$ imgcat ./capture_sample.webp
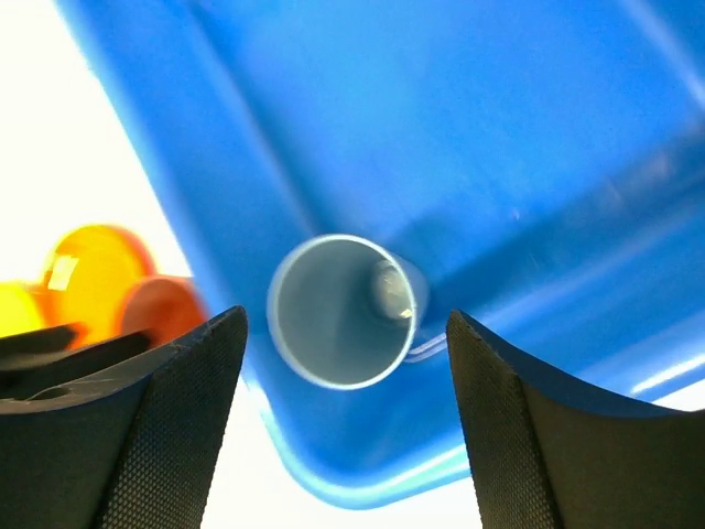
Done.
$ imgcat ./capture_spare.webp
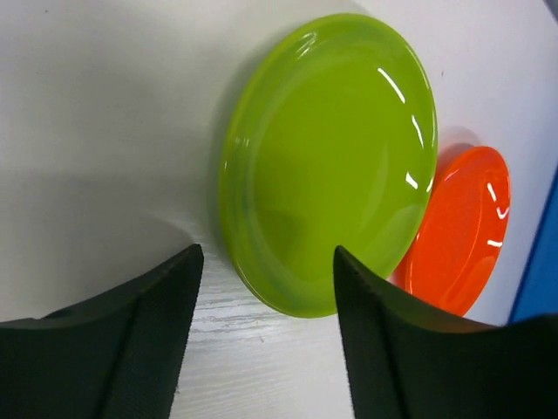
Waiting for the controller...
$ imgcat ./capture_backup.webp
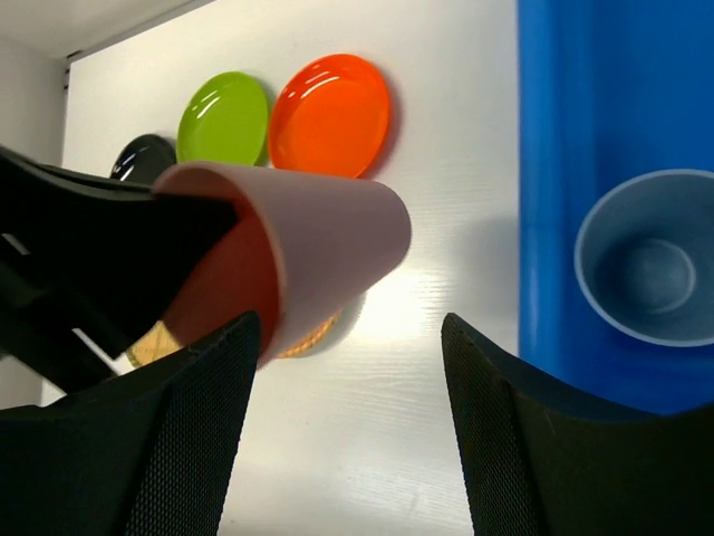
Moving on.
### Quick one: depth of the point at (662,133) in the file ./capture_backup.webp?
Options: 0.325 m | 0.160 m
0.325 m

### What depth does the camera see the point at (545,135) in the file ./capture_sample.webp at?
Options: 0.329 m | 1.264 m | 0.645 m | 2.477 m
0.329 m

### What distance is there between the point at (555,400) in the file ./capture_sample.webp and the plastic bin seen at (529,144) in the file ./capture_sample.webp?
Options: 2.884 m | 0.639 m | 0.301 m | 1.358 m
0.301 m

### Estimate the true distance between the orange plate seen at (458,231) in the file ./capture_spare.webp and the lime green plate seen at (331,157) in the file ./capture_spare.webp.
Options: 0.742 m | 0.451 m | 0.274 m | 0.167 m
0.167 m

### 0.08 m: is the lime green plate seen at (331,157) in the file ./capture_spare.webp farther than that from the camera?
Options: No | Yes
Yes

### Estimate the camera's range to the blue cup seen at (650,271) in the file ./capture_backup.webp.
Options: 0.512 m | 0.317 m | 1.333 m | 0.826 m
0.317 m

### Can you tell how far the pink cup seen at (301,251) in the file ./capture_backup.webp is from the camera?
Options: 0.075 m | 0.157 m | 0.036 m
0.157 m

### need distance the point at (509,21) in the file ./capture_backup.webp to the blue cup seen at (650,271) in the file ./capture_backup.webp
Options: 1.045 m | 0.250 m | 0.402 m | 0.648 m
0.250 m

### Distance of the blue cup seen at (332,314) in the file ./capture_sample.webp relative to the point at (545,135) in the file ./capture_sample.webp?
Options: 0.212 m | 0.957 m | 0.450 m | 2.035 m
0.212 m

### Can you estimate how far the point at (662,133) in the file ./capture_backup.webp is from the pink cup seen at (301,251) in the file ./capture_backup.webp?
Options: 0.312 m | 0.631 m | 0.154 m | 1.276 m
0.312 m

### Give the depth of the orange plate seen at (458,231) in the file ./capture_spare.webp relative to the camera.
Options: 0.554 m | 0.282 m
0.282 m

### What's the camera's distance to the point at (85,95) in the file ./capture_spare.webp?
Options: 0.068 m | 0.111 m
0.111 m

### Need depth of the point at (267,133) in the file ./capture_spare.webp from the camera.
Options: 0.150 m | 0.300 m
0.150 m

